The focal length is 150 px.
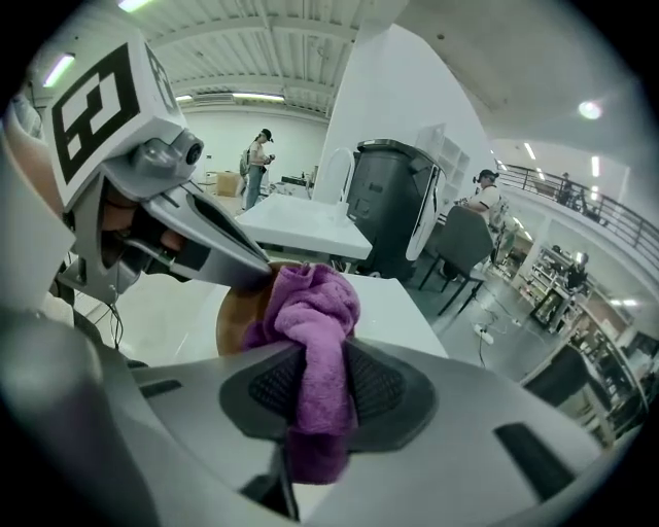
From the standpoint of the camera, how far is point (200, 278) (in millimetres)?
82

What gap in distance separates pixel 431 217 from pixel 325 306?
1345 millimetres

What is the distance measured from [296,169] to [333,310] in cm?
440.9

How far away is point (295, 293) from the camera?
3.98 inches

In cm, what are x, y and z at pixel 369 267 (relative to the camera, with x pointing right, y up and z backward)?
(28.9, -4.9, -109.7)

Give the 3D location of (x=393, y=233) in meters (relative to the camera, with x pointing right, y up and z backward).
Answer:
(0.443, 0.186, -1.008)

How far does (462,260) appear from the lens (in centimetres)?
86.0

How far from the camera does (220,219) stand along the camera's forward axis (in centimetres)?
11.4

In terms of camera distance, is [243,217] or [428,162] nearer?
[243,217]

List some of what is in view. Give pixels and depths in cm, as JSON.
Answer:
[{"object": "purple cloth", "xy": [320, 339], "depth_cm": 8.8}, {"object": "bowl", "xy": [239, 310], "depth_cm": 11.7}]

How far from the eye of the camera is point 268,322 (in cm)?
10.1

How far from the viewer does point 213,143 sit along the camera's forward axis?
9.675 ft

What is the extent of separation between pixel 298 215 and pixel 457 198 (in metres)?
2.87

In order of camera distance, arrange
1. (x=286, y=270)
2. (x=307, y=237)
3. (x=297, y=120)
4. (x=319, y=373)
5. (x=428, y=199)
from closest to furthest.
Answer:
(x=319, y=373) < (x=286, y=270) < (x=307, y=237) < (x=428, y=199) < (x=297, y=120)

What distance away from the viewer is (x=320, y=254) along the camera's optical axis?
50.1cm

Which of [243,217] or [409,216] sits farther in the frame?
[409,216]

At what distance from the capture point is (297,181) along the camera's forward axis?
199.0 cm

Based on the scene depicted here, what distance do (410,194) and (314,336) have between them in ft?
3.52
